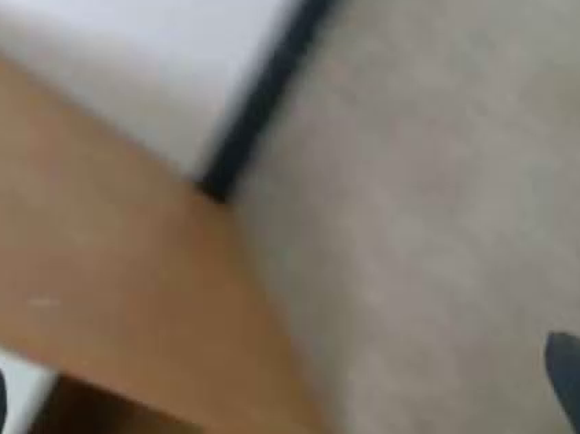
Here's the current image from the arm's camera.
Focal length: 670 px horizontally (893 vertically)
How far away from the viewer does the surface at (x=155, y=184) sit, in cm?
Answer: 72.7
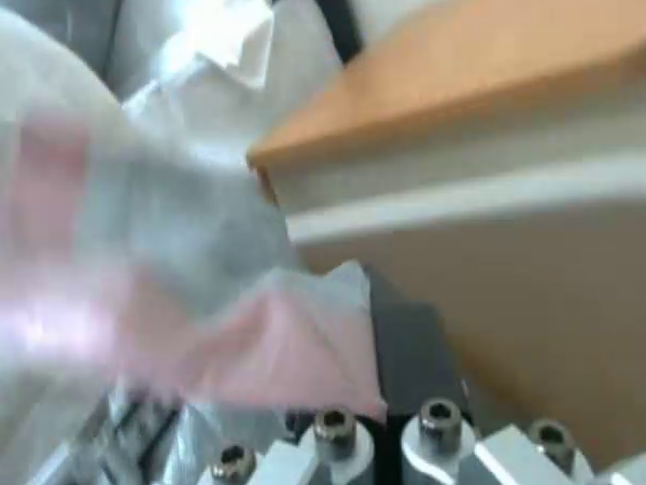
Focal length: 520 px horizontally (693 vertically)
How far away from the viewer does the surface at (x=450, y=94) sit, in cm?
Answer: 36.1
